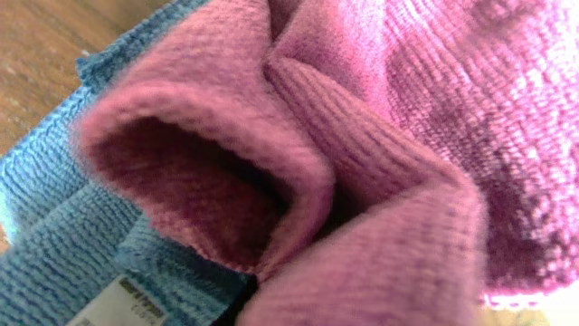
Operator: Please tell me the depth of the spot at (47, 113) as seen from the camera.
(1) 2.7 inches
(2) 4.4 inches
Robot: (2)
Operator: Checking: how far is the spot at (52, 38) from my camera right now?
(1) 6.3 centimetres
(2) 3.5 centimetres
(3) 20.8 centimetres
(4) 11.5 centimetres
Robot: (4)
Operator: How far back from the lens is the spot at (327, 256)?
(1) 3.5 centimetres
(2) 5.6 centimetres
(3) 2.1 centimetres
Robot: (2)
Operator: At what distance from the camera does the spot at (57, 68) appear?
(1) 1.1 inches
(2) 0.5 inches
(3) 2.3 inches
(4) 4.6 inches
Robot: (4)
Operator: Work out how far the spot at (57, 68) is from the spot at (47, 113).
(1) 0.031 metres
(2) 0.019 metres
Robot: (2)
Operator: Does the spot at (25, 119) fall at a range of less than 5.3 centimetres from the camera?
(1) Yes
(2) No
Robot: (2)
